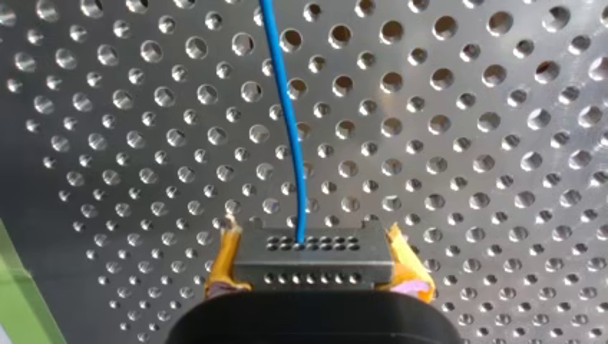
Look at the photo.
Operator: What's the depth to the spot at pixel (298,56), in millimetres? Use a full sentence.
Robot: The picture puts the spot at pixel (298,56) at a depth of 179 millimeters.
Operator: Quick one: depth of the point at (313,251), in millimetres? Use a full sentence.
Robot: Along the camera's viewing axis, the point at (313,251) is 116 millimeters out.
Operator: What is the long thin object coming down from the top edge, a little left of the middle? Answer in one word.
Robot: Cable
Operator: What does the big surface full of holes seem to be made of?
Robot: Shiny grey metal
Operator: Depth ordering question: the perforated table at (465,144) in front of the spot at pixel (157,205) relative to the camera? Answer yes or no.
Robot: Yes
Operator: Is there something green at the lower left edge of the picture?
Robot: Yes, there is a green area at the lower left edge.
